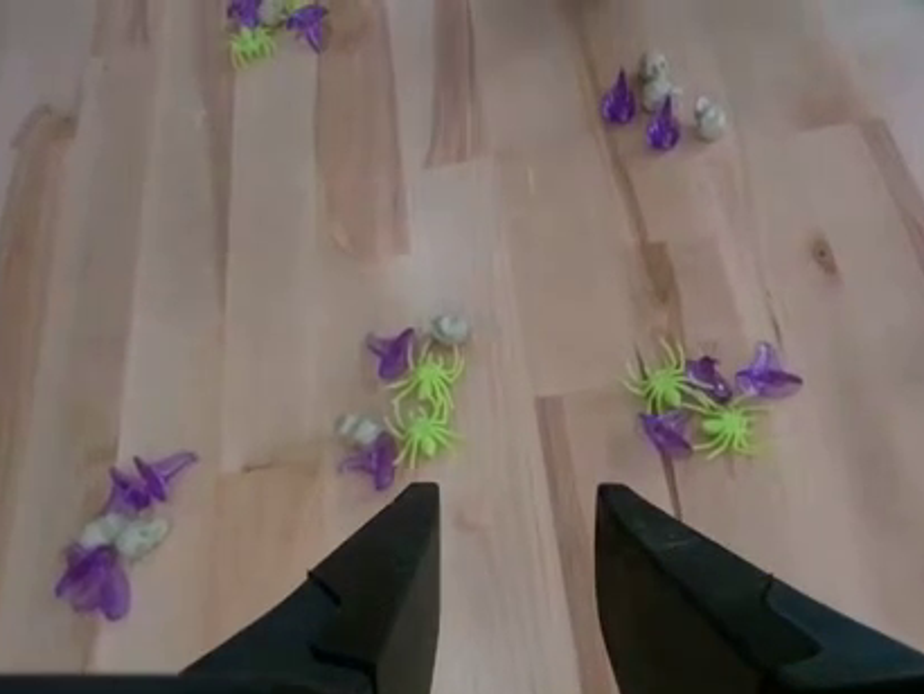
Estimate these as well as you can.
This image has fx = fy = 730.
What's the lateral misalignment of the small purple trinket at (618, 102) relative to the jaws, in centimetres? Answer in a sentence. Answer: To be in line with the small purple trinket at (618, 102), the fingertips should slide 6.3 centimetres to the right.
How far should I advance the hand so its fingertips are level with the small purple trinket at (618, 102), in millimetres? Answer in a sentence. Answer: Along the tool axis, the small purple trinket at (618, 102) sits beyond the tool tip by 282 millimetres.
